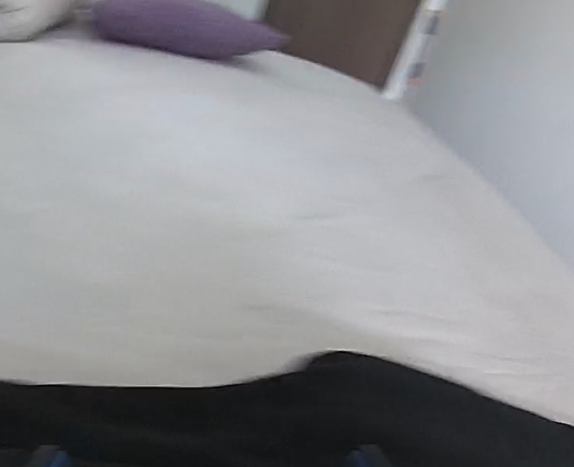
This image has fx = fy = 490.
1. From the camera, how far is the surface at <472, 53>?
Estimated at 2.82 m.
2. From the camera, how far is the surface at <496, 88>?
Estimated at 2.56 m.
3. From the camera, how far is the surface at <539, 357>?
Estimated at 0.45 m.
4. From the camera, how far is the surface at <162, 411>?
Estimated at 0.22 m.
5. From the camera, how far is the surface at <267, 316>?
Estimated at 0.35 m.
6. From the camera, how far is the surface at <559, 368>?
Estimated at 0.45 m.
